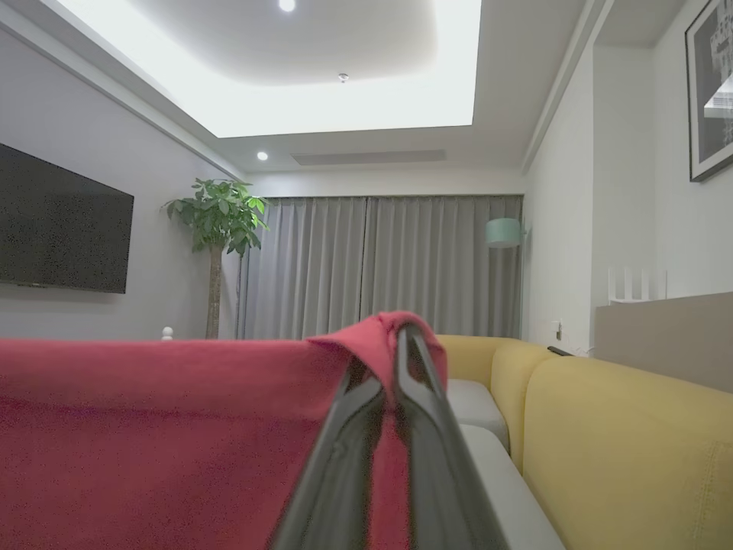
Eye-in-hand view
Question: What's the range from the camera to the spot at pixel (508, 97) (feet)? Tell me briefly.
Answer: It's roughly 8.7 ft from the lens.

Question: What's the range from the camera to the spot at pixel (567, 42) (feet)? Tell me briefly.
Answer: It's roughly 6.9 ft from the lens.

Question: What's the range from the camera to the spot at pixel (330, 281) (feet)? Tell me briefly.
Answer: It's roughly 13.0 ft from the lens.

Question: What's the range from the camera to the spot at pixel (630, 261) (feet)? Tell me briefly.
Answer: It's roughly 5.3 ft from the lens.

